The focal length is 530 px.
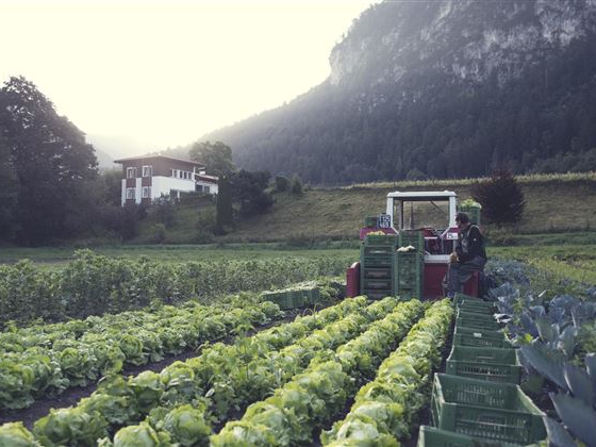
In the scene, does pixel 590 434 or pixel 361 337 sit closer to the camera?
pixel 590 434

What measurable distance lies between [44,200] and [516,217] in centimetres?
4013

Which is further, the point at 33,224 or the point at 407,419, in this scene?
the point at 33,224

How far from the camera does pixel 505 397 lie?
13.3ft

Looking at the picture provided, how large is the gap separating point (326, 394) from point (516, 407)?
1806 millimetres

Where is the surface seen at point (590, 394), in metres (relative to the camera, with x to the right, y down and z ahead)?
(1.70, 0.99, 3.05)

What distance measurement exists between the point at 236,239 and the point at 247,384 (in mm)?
39040

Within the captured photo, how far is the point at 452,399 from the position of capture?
13.7 ft

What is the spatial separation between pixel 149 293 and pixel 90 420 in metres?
10.0

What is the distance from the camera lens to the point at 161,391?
4.98 m

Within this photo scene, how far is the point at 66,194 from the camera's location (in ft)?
159

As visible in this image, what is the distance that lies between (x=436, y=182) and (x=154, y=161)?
31207 mm

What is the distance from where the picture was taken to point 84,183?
49467 millimetres

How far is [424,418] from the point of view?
17.7ft

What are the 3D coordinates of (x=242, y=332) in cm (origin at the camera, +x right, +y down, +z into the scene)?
(-63, 123, 592)

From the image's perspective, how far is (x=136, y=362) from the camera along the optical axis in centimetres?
713

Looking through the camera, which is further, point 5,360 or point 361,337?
point 361,337

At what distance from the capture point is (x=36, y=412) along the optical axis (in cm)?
553

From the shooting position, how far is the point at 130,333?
26.1 ft

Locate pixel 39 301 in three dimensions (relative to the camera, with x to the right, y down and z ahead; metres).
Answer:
(-5.64, 1.71, 11.56)

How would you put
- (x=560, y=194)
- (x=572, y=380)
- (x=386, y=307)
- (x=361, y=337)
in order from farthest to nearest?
(x=560, y=194) → (x=386, y=307) → (x=361, y=337) → (x=572, y=380)

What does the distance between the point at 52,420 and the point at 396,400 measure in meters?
2.79

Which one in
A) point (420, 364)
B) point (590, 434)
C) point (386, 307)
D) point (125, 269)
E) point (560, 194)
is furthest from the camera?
point (560, 194)
